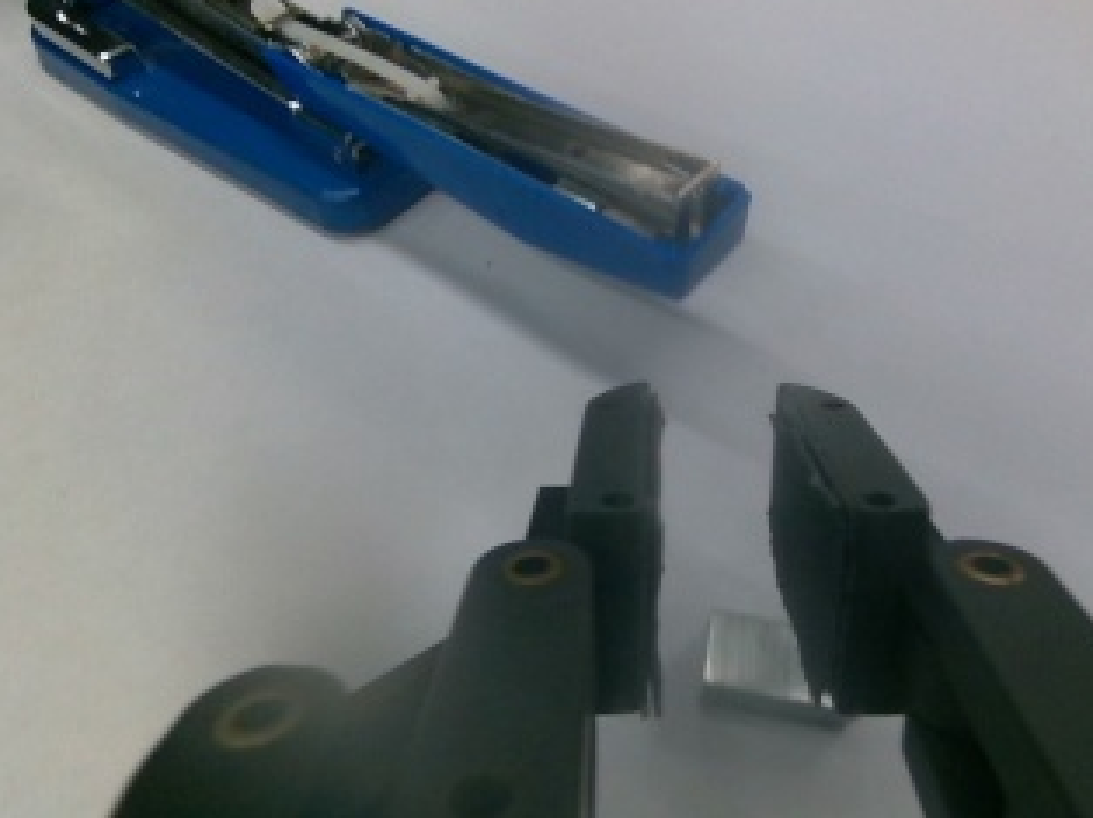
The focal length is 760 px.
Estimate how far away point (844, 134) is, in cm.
20.8
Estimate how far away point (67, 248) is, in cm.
17.3
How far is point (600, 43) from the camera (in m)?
0.23
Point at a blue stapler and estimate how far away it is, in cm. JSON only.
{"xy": [325, 109], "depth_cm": 16.8}
